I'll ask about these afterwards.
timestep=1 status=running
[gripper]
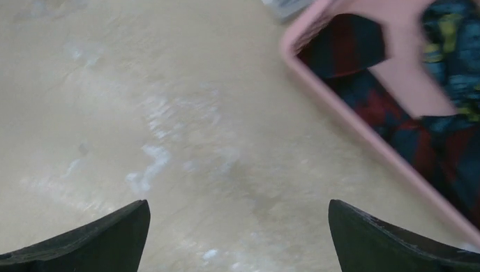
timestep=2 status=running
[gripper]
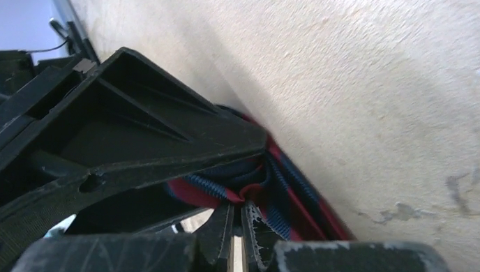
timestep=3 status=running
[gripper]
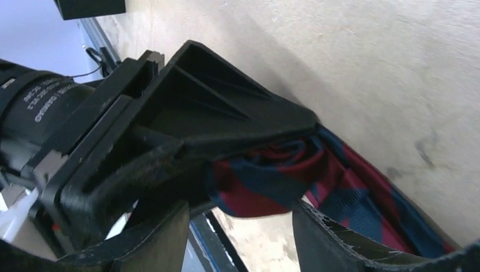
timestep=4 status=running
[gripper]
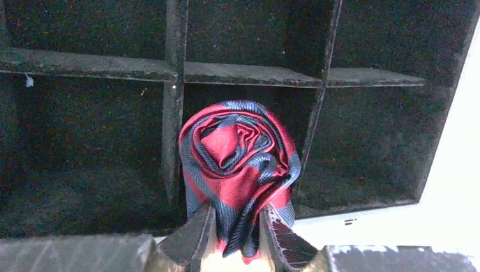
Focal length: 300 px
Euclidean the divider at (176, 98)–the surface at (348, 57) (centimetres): 14.4
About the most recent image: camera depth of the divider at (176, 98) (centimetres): 15.4
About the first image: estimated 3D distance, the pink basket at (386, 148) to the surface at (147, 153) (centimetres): 24.6
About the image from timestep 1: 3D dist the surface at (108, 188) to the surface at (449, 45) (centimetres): 39.3
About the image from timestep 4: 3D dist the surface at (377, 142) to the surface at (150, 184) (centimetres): 17.5
